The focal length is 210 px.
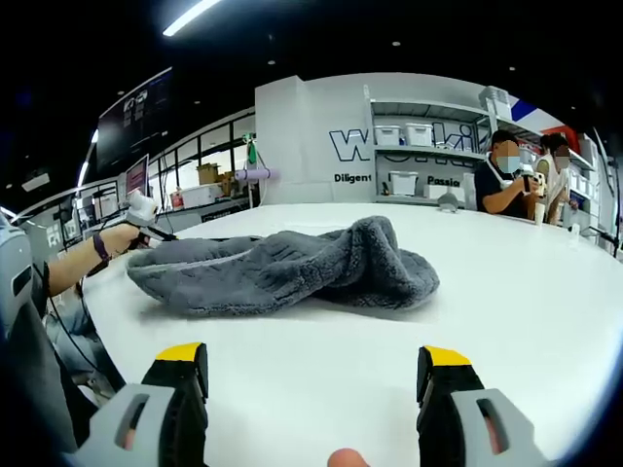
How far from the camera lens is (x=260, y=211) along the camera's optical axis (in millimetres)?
1060

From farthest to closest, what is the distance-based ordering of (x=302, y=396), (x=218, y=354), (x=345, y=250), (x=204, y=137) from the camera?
(x=204, y=137) → (x=345, y=250) → (x=218, y=354) → (x=302, y=396)

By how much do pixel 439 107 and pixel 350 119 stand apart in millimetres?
1249

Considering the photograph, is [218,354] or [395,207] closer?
[218,354]

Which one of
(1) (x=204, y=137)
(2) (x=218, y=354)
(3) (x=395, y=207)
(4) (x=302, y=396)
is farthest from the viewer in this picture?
(1) (x=204, y=137)

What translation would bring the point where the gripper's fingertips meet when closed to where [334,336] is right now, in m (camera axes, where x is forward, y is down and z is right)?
(0.052, 0.026, 0.008)

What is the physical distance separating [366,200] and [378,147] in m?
0.94

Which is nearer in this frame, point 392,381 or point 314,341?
point 392,381

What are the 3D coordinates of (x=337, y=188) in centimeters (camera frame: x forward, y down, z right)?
(280.3, -86.7, 33.8)

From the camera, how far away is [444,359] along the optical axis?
75 mm

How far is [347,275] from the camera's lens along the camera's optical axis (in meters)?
0.22

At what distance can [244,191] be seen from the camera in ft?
9.52

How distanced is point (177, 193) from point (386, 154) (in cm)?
277.0

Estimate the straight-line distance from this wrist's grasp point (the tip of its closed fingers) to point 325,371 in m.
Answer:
0.04

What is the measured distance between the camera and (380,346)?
15.9cm

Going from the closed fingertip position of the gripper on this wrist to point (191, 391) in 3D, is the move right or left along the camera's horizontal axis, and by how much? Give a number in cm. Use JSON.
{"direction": "left", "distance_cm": 6.0}

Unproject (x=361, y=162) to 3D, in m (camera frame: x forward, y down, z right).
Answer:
(2.583, -1.187, 0.660)

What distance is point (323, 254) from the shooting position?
0.22 metres

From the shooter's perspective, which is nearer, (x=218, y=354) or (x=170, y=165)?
(x=218, y=354)

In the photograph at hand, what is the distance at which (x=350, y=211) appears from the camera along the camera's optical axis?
0.87 meters

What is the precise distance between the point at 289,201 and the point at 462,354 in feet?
9.63

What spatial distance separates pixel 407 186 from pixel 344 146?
3.525 ft

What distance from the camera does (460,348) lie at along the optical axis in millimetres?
134

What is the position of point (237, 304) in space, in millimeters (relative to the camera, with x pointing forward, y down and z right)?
(223, 64, -89)

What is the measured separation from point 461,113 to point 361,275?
274.5 cm

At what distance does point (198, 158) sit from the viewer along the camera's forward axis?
3792 millimetres

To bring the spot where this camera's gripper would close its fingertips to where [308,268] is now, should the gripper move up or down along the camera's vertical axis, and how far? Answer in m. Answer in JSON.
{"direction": "up", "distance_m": 0.035}
